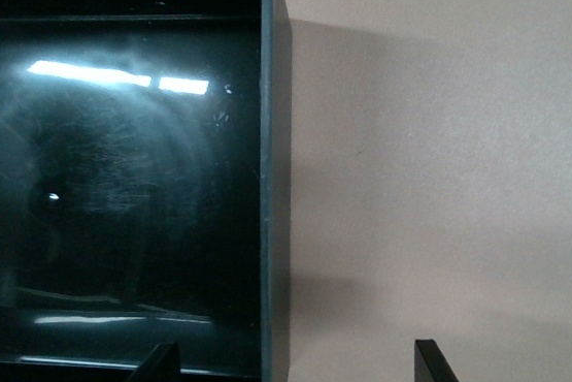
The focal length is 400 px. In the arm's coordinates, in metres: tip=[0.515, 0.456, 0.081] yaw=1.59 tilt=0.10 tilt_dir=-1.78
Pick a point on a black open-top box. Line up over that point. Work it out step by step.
Black open-top box: pixel (141, 77)
Where the gripper would land: (318, 286)
Error right in the image ≈ -0.102 m
Error up in the image ≈ 0.128 m
Image right, in the arm's axes = (cos(yaw), sin(yaw)) = (cos(1.59), sin(1.59)) = (-0.019, 1.000)
Image up, in the arm's axes = (-sin(yaw), cos(yaw)) = (-1.000, -0.019)
Move = error right × image right + error up × image up = -0.102 × (-0.019, 1.000) + 0.128 × (-1.000, -0.019) = (-0.126, -0.104) m
Goal = tip + move = (0.515, 0.456) + (-0.126, -0.104) = (0.389, 0.352) m
Distance to move = √((-0.126)² + (-0.104)²) = 0.163 m
Lined up before the move (within 0.02 m)? 0.163 ≥ 0.02, so no
